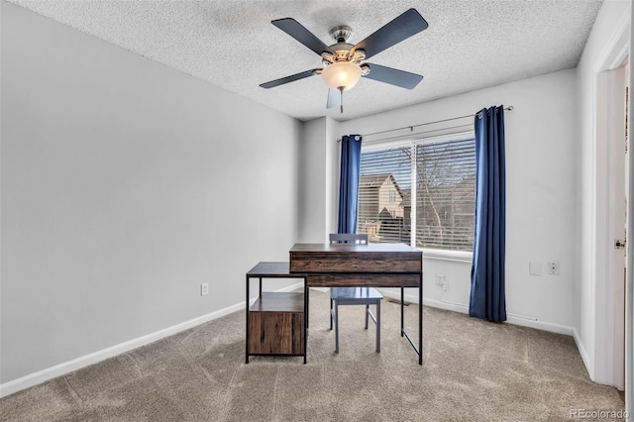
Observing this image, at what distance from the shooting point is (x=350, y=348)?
2465 mm

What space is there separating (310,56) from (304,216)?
2308mm

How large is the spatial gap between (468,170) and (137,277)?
11.2ft

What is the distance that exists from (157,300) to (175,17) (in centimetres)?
220

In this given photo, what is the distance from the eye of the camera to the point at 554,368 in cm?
216

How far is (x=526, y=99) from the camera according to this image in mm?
2928

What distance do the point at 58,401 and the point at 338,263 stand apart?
6.19 ft

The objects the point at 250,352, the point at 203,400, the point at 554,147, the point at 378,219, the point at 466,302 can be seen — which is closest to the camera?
the point at 203,400

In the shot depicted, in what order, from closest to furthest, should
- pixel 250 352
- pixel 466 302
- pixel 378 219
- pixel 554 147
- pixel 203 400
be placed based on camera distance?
1. pixel 203 400
2. pixel 250 352
3. pixel 554 147
4. pixel 466 302
5. pixel 378 219

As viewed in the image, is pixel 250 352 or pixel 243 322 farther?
pixel 243 322

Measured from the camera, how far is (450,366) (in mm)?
2188

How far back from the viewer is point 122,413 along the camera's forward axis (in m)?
1.69

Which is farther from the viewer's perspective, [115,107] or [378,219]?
[378,219]

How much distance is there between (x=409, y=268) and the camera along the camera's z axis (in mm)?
2207

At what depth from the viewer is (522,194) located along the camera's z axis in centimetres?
295

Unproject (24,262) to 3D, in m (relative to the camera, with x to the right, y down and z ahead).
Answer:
(-1.85, 0.32, 1.92)

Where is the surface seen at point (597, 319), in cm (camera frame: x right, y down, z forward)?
(183, 71, 198)

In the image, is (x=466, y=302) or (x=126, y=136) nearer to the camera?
(x=126, y=136)

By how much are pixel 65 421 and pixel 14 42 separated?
2256 mm

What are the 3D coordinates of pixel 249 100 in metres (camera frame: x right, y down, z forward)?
(-0.79, -1.28, 3.53)

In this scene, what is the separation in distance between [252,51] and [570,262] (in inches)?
130

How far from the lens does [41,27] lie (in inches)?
78.6

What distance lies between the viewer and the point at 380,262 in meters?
2.21
